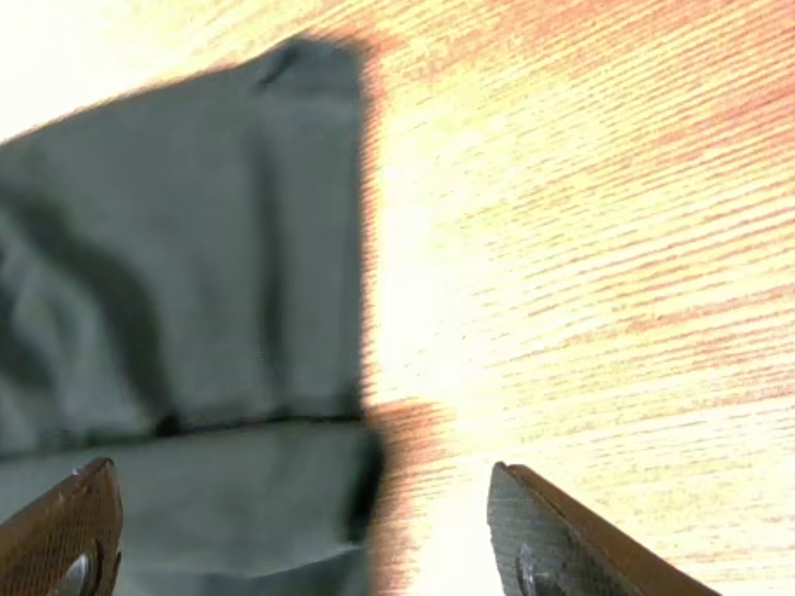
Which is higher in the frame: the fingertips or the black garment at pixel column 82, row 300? the black garment at pixel column 82, row 300
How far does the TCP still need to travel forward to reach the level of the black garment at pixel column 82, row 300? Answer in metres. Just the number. 0.160
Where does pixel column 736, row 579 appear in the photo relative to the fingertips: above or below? below
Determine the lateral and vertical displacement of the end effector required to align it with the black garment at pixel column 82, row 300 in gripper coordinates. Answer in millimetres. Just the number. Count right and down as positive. [-110, 44]
